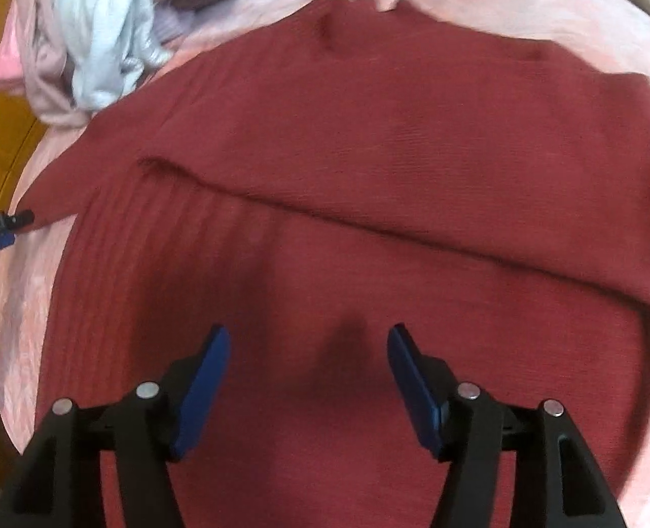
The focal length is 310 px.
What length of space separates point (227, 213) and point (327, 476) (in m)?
0.16

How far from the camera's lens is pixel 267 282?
0.16m

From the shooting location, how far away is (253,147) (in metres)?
0.17

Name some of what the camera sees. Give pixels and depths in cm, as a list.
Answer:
- red sweater (358, 236): 15.5 cm

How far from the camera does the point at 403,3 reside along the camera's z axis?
0.20 metres

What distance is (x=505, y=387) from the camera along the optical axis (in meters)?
0.11

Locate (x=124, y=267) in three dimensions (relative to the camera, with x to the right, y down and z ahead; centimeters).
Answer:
(-14.7, 0.4, 19.5)

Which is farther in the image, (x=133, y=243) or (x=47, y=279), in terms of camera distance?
(x=47, y=279)

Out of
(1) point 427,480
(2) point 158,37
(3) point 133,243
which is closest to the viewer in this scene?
(1) point 427,480

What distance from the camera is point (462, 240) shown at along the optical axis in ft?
0.45

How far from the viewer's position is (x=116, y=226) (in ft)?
0.70

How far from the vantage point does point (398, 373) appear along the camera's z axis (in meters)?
0.10

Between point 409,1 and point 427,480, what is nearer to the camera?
point 427,480

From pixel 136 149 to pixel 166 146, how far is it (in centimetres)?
7.4

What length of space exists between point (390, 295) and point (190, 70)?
297mm

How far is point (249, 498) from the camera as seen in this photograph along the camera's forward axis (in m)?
0.13

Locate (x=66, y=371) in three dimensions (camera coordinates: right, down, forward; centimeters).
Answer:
(-22.2, 9.6, 18.8)

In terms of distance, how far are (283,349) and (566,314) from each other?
13.9cm
